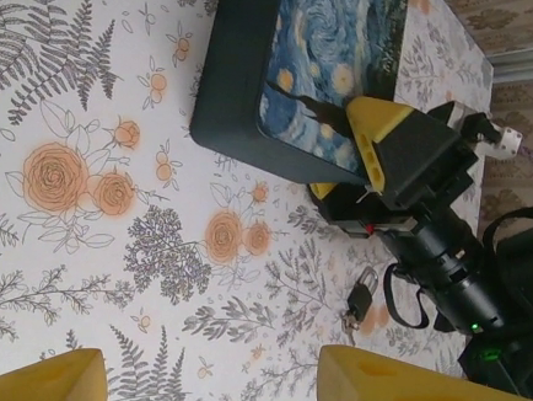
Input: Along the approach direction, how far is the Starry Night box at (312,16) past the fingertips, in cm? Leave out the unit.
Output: 26.2
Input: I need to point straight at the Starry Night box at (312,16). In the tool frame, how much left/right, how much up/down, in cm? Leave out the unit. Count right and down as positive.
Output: (6.9, -3.9)
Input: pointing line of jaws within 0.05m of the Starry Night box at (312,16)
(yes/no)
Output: no
